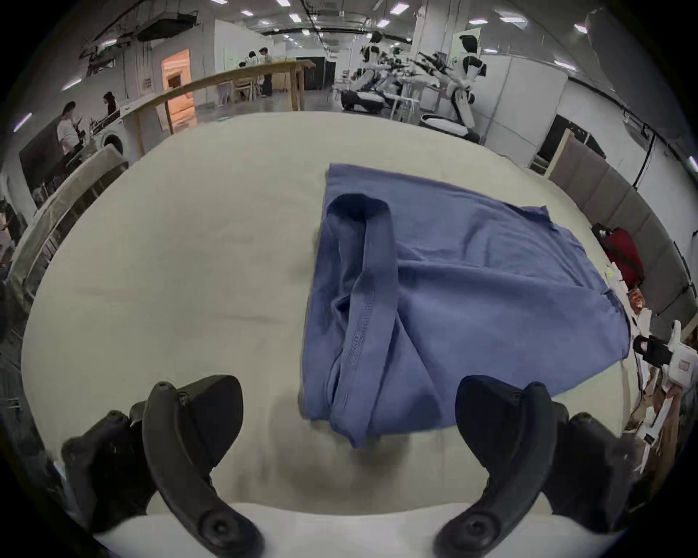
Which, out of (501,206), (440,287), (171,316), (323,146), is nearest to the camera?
(171,316)

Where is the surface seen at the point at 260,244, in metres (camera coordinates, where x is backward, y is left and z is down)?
(-0.188, 0.087, -0.035)

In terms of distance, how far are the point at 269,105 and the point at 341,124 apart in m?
4.07

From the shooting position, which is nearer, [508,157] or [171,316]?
[171,316]

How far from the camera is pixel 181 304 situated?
0.14 metres

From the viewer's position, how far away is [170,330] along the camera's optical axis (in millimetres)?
125

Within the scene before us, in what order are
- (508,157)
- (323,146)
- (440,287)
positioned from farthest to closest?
1. (508,157)
2. (323,146)
3. (440,287)

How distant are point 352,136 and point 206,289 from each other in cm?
46.8

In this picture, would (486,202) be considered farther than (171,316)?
Yes

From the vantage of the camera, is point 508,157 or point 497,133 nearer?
point 508,157

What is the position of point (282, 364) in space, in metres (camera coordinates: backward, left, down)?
(-0.127, 0.045, 0.057)

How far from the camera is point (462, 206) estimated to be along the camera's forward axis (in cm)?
27.3

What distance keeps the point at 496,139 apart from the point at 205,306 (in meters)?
3.58

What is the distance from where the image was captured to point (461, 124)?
1.72m

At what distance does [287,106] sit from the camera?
9.292 feet

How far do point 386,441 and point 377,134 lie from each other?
616 millimetres

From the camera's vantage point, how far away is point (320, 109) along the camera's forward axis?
111.30 inches

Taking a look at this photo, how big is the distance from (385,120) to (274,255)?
2.534 ft

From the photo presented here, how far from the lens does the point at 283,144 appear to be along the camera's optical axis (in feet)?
1.20

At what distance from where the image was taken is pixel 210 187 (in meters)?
0.25

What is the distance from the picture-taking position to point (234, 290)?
15.5 cm

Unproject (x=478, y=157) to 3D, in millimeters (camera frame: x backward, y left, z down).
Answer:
(-518, -426, -403)

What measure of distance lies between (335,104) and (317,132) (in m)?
3.49
